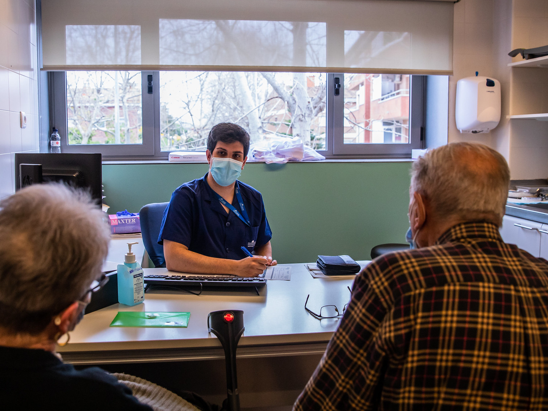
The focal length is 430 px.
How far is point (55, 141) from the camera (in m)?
3.260
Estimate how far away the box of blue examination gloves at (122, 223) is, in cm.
275.4
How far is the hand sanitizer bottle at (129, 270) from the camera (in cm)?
153.9
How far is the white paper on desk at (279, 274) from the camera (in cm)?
185.6
